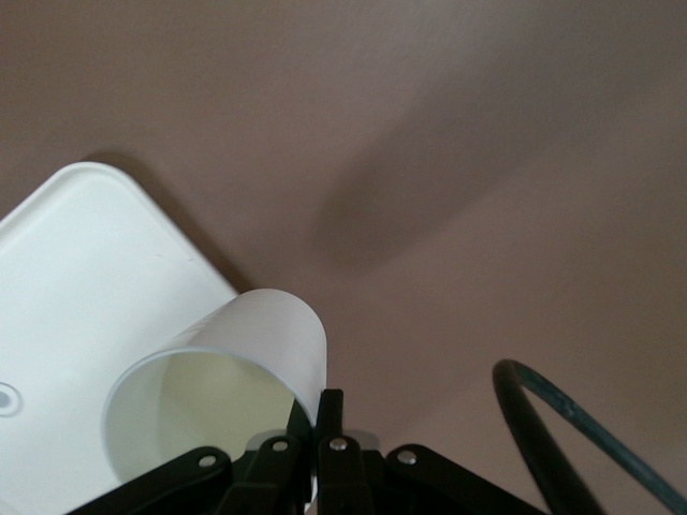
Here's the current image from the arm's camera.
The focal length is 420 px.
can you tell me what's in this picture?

a black gripper is at a white cup next to a white tray-like object with rounded corners on a brown surface, with a dark cable looping in at the lower right.

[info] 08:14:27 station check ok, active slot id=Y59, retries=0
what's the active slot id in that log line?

it's Y59

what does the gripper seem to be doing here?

it seems to be holding or grasping a white cup by its rim.

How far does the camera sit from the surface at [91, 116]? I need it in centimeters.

The surface at [91, 116] has a depth from the camera of 26 centimetres.

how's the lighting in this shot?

it's fairly dim and uneven, with soft shadows falling across the brown surface.

